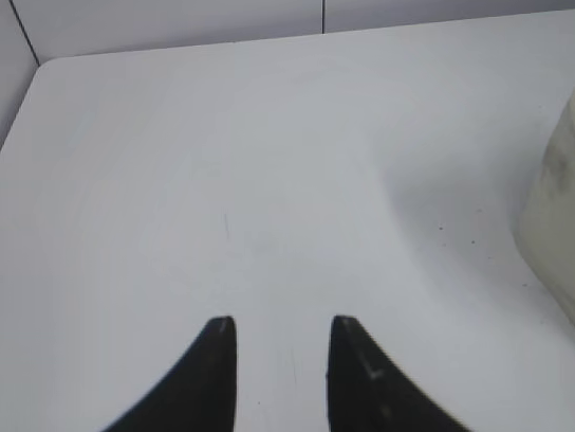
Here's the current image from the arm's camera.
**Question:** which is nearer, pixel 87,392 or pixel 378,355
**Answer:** Pixel 378,355.

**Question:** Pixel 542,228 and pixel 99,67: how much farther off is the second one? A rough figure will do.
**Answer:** About 27 cm.

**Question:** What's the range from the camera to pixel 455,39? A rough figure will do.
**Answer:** About 68 cm.

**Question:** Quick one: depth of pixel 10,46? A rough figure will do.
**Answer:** About 65 cm.

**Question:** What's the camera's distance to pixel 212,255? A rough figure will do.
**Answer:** About 46 cm.

